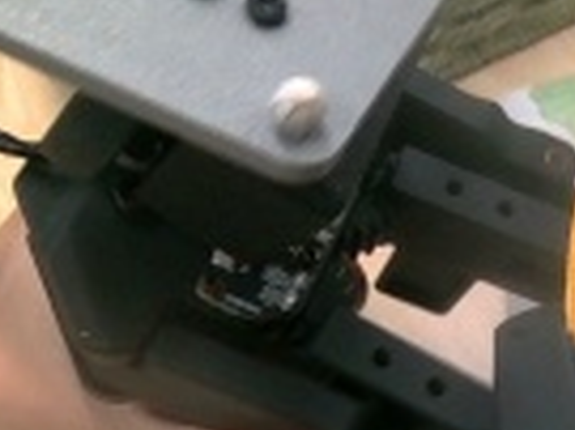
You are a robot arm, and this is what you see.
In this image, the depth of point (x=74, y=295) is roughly fourteen centimetres.
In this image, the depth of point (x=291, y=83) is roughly ten centimetres.
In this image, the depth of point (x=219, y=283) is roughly fifteen centimetres.
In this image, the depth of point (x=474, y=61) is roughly thirty-three centimetres.
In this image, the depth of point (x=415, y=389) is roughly fifteen centimetres.
